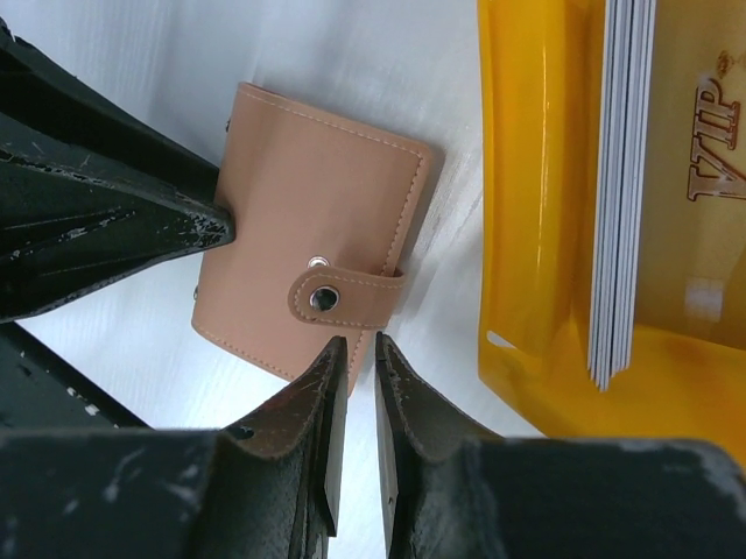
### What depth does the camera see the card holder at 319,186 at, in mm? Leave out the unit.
161

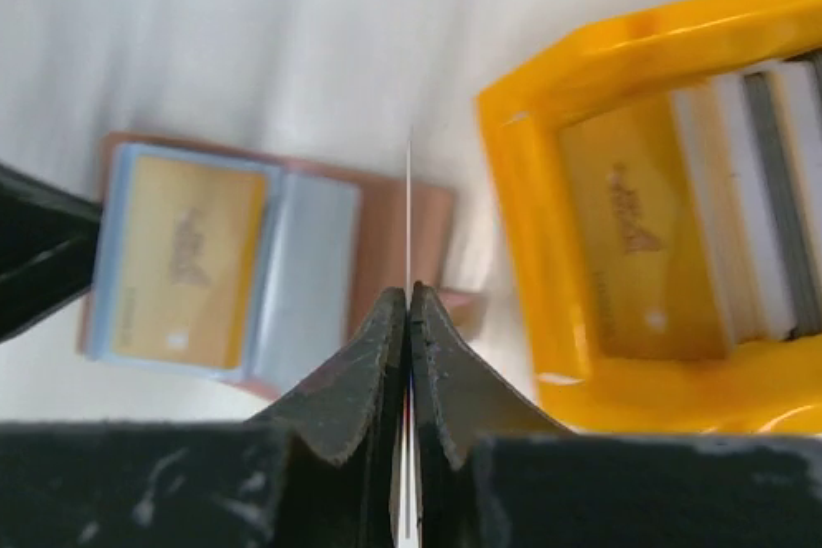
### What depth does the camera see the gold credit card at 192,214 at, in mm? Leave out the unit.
271

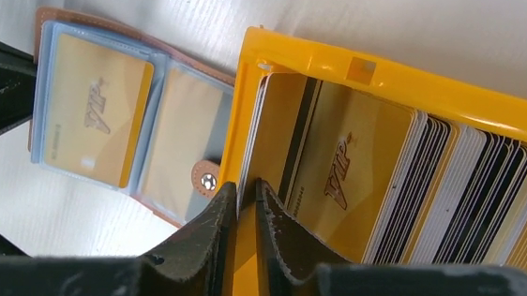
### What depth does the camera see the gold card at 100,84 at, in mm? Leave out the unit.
210

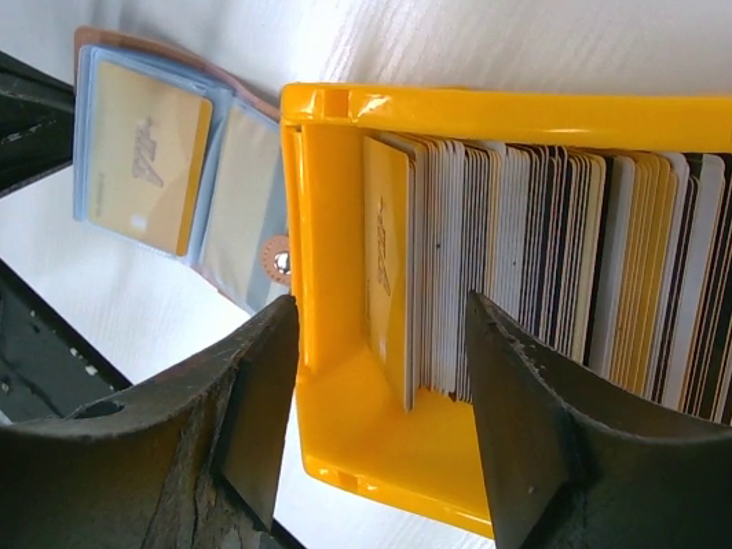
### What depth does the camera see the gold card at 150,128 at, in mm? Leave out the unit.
248

